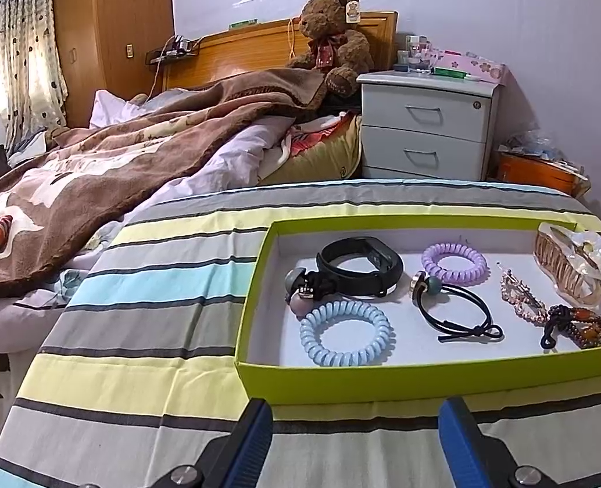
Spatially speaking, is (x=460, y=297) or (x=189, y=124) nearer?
(x=460, y=297)

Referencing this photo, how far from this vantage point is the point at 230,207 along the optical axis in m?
0.405

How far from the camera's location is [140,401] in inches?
7.44

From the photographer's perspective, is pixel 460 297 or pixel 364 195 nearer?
pixel 460 297

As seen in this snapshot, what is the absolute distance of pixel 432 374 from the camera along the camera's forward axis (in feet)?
0.508

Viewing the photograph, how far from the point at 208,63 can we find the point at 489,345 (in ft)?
6.765

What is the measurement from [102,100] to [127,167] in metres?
1.254

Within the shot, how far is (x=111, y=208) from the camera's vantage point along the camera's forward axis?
593mm

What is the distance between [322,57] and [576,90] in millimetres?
958

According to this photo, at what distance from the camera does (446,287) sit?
23.8 cm

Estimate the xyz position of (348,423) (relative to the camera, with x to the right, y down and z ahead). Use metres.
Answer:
(0.023, 0.091, 0.165)

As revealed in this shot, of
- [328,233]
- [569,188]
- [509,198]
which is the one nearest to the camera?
[328,233]

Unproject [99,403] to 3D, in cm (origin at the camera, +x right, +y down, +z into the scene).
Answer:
(-13.5, 9.4, 18.9)

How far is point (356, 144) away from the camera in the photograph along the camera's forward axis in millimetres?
1114

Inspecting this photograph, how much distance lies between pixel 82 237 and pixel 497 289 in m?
0.585

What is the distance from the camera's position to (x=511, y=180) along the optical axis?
1077 millimetres

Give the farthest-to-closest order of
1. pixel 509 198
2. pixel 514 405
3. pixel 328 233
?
1. pixel 509 198
2. pixel 328 233
3. pixel 514 405

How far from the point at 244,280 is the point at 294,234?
5.5cm

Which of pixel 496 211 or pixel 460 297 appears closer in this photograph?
pixel 460 297

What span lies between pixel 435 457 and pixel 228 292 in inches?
7.32

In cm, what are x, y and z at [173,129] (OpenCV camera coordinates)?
(-43.0, -39.4, 111.2)

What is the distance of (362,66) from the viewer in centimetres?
114.7

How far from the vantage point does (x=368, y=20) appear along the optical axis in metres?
1.247
